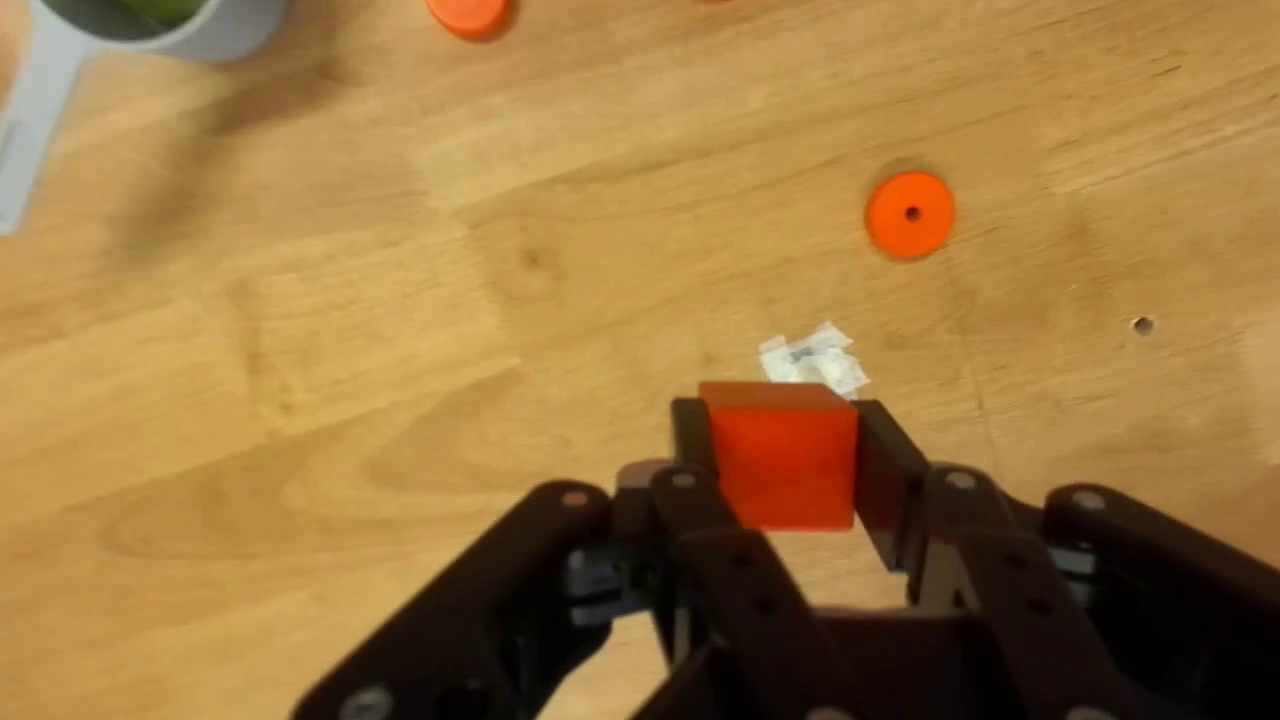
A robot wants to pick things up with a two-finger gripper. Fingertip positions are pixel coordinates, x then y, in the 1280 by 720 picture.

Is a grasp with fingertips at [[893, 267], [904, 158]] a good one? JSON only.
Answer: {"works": true}

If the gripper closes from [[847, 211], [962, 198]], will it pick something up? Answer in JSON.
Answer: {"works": true}

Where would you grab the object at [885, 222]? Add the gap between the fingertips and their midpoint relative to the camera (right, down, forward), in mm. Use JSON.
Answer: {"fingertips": [[898, 276], [911, 148]], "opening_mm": 57, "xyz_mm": [117, -67, 329]}

